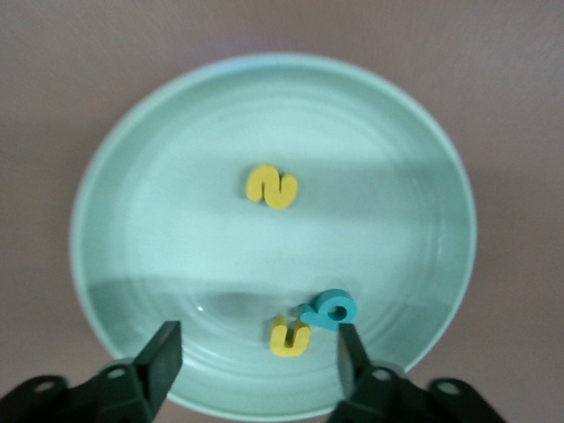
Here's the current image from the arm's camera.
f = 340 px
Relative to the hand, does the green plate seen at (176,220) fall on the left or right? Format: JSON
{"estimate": "left"}
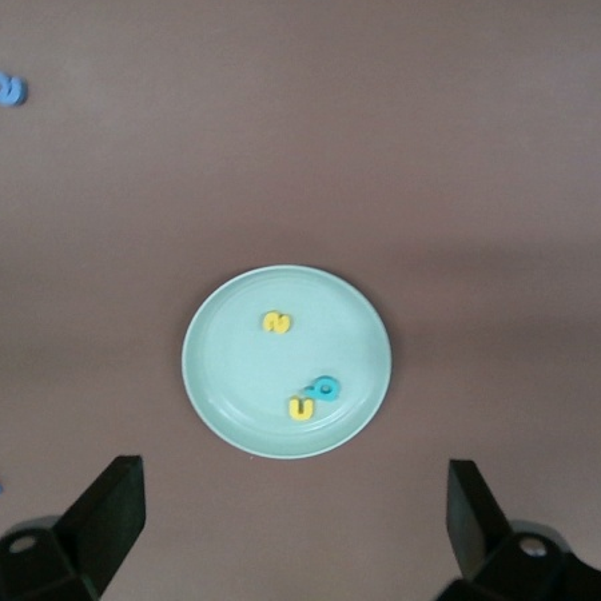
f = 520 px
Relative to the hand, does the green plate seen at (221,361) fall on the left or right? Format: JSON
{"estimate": "left"}
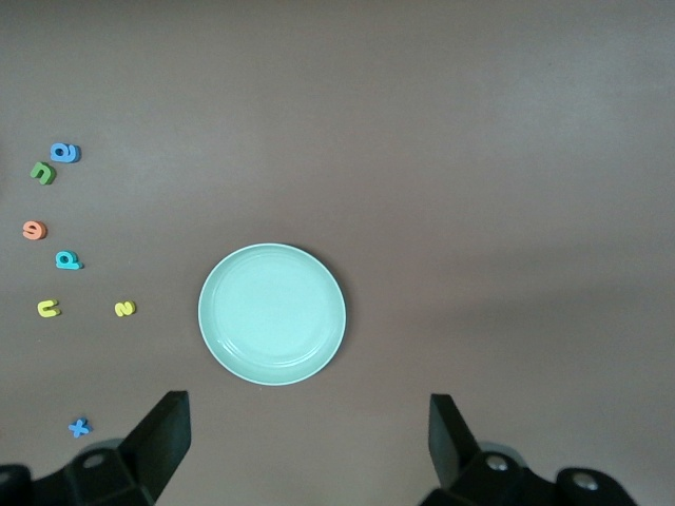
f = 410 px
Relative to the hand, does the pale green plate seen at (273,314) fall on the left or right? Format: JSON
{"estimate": "left"}
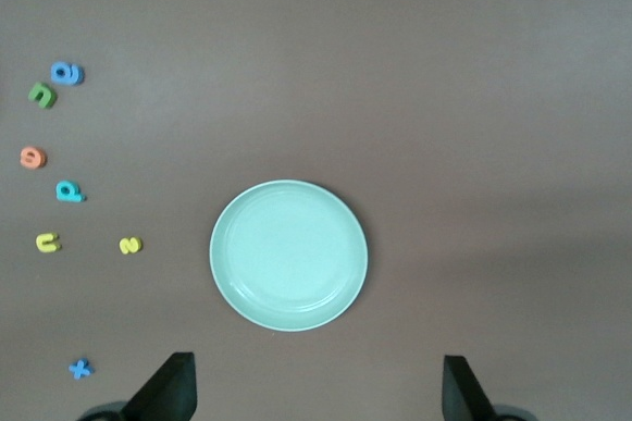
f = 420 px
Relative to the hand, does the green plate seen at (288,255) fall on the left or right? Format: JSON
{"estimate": "left"}
